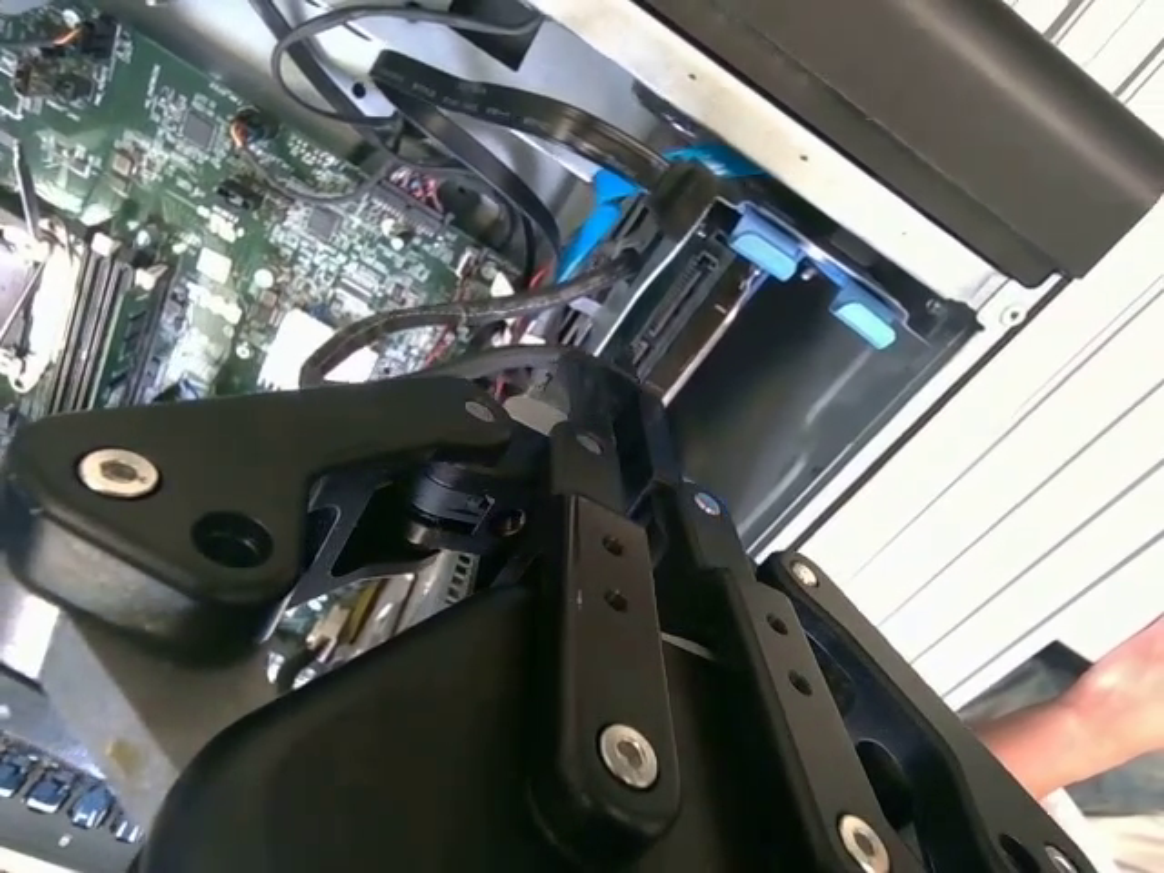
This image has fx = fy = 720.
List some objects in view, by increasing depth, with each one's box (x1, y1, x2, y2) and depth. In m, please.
1. black cable: [373, 51, 667, 189], 0.135 m
2. blue drive bracket: [729, 204, 804, 282], 0.163 m
3. blue drive bracket: [829, 280, 897, 351], 0.169 m
4. black cable: [249, 0, 562, 286], 0.203 m
5. black cable: [235, 135, 396, 206], 0.300 m
6. black cable: [13, 140, 44, 240], 0.308 m
7. green motherboard: [0, 4, 509, 416], 0.325 m

